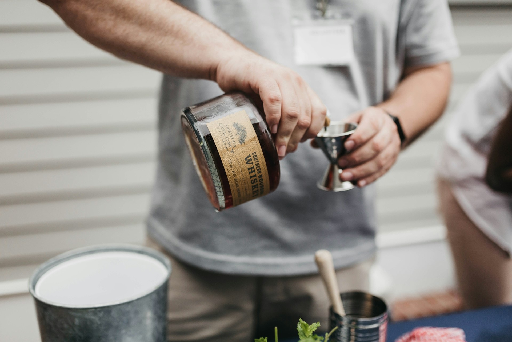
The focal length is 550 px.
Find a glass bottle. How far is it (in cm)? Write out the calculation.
Location: (231, 150)
Endpoints: (211, 99), (251, 199)
Span in the image = √((251 - 211)² + (199 - 99)²) = 108 px
Real span ≈ 12.5 cm
Distance from the camera = focal length × real span / span in the image = 550 × 12.5 / 108 = 63.7 cm
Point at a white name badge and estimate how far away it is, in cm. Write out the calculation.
Location: (323, 44)
Endpoints: (295, 44), (353, 44)
Span in the image = 353 - 295 = 58 px
Real span ≈ 9.3 cm
Distance from the camera = focal length × real span / span in the image = 550 × 9.3 / 58 = 88.2 cm
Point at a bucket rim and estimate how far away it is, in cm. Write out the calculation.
Location: (95, 251)
Endpoints: (28, 280), (170, 262)
Span in the image = √((170 - 28)² + (280 - 262)²) = 143 px
Real span ≈ 17.5 cm
Distance from the camera = focal length × real span / span in the image = 550 × 17.5 / 143 = 67.3 cm
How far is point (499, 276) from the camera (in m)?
1.196
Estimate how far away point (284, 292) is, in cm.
96.3
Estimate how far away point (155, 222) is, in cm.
98.4
